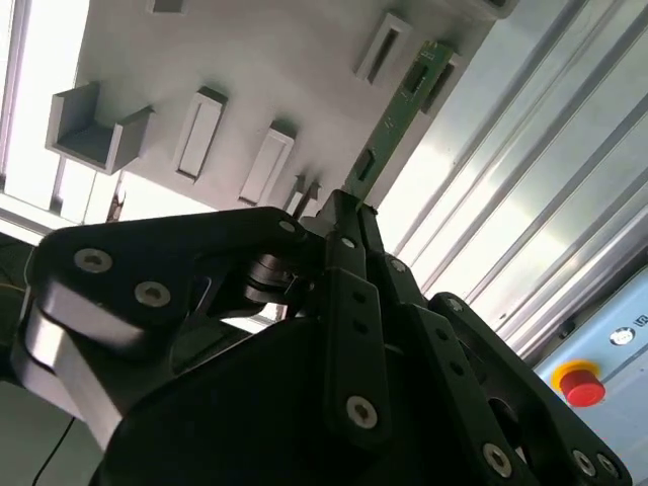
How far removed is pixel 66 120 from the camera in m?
0.224

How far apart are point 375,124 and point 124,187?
0.182 metres

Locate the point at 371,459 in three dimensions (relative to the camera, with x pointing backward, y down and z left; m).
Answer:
(-0.060, 0.033, -0.007)

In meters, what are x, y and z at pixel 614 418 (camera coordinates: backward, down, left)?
(-0.356, 0.161, -0.262)

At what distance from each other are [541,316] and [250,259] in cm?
31.2

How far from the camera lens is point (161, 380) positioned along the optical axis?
7.0 cm

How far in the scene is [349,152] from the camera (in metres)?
0.262

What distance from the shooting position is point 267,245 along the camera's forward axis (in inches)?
4.20

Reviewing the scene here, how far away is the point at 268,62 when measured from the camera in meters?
0.235

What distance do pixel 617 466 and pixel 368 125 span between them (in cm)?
21.0

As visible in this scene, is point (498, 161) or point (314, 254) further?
point (498, 161)

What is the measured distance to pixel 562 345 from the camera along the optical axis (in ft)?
1.043

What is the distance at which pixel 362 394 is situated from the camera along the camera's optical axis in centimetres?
6.9

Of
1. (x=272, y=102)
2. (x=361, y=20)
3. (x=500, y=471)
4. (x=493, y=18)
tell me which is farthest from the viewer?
(x=272, y=102)

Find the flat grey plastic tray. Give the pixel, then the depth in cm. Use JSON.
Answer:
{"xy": [252, 62], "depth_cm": 23.5}

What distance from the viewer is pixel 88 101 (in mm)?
239

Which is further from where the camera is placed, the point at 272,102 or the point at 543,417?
the point at 272,102

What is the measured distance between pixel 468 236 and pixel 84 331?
0.277 m
